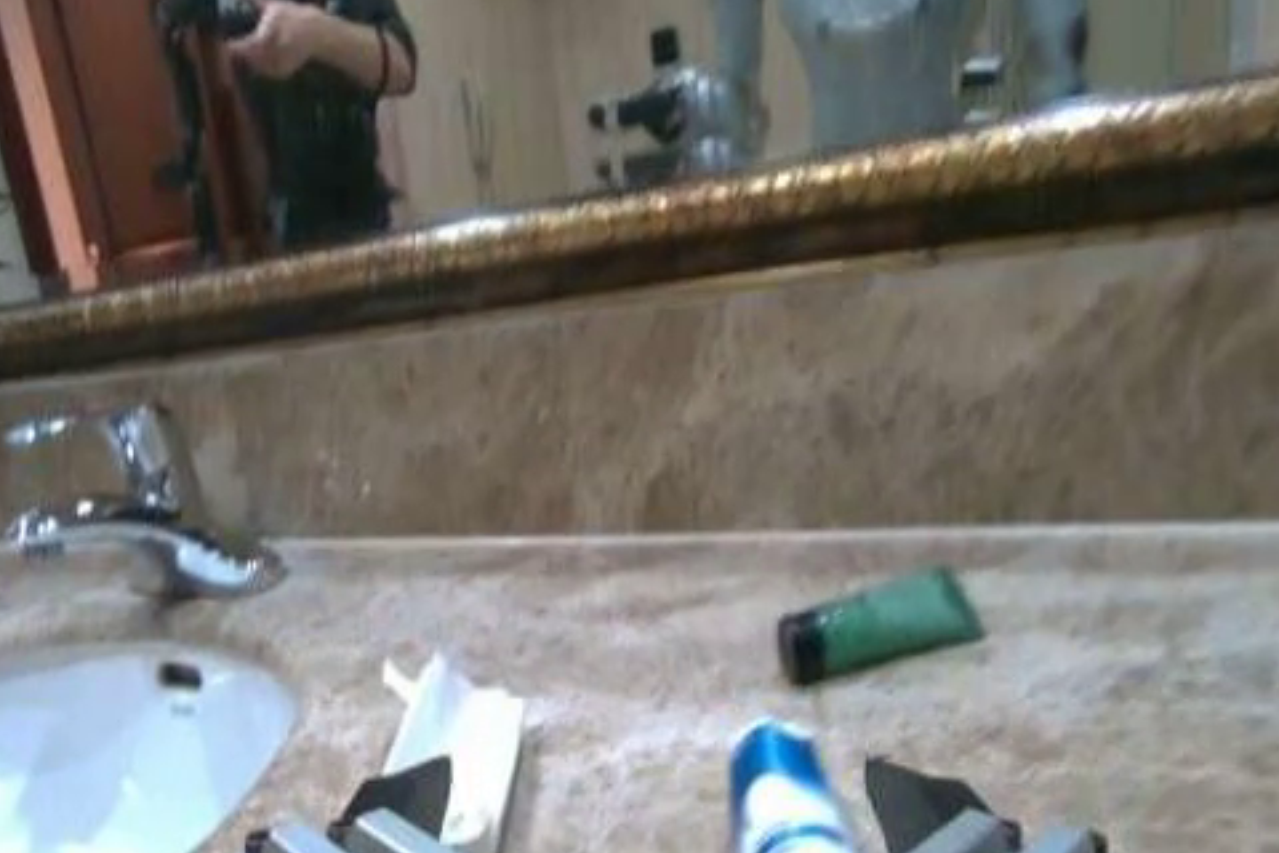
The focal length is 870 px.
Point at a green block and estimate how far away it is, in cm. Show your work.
Position in the image: (877, 625)
Edges: (779, 652), (969, 599)
Size in pixels = √((969 - 779)² + (652 - 599)²) = 197 px
Actual size ≈ 9.9 cm
Depth = focal length × actual size / size in pixels = 870 × 9.9 / 197 = 43.7 cm
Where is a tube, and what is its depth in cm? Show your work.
Position in the image: (784, 801)
Edges: (728, 799), (840, 799)
Size in pixels = 840 - 728 = 112 px
Actual size ≈ 3.9 cm
Depth = focal length × actual size / size in pixels = 870 × 3.9 / 112 = 30.3 cm
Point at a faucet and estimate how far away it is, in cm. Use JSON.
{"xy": [142, 515], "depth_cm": 62.7}
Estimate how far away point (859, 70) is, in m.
1.25
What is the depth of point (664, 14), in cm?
267.0
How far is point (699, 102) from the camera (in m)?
1.29
